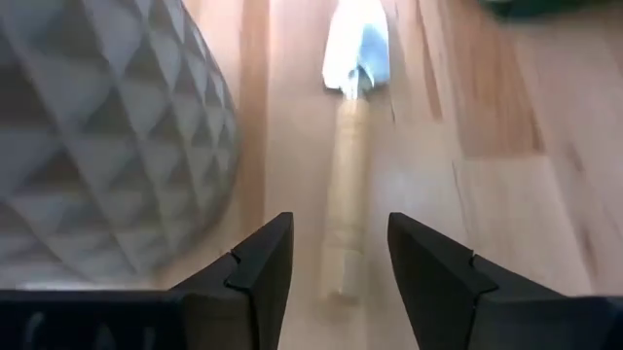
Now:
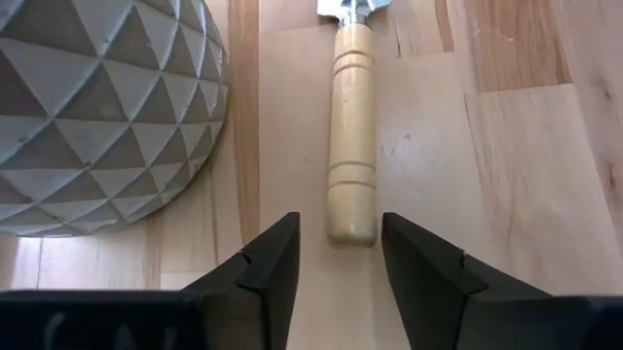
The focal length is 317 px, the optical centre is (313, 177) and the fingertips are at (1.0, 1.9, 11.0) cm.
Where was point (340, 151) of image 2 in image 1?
[335, 209]
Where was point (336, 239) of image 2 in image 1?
[328, 298]
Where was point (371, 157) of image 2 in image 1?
[363, 218]
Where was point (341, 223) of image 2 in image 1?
[331, 283]
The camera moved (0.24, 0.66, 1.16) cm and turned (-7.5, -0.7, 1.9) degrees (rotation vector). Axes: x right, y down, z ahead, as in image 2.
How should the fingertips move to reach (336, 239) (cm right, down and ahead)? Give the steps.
In image 1: (328, 298)
Lens distortion: small, but the point shifts too little to triangulate reliably
Depth by eye ≈ 11.1 cm
Right of the camera = (x - centre x) · depth / focal length = (336 - 313) · 11.1 / 317 = 0.8 cm
Down from the camera = (y - centre y) · depth / focal length = (239 - 177) · 11.1 / 317 = 2.2 cm
Offset = (right, down, depth) - fingertips = (0.8, 2.2, 11.1) - (1.0, 1.9, 11.0) = (-0.2, 0.3, 0.1) cm
Is that point where the fingertips would close? yes
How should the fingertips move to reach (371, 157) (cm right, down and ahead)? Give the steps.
In image 1: (363, 218)
Lens distortion: small, but the point shifts too little to triangulate reliably
Depth by eye ≈ 12.1 cm
Right of the camera = (x - centre x) · depth / focal length = (371 - 313) · 12.1 / 317 = 2.2 cm
Down from the camera = (y - centre y) · depth / focal length = (157 - 177) · 12.1 / 317 = -0.8 cm
Offset = (right, down, depth) - fingertips = (2.2, -0.8, 12.1) - (1.0, 1.9, 11.0) = (1.2, -2.7, 1.1) cm
Is that point where the fingertips would close? no
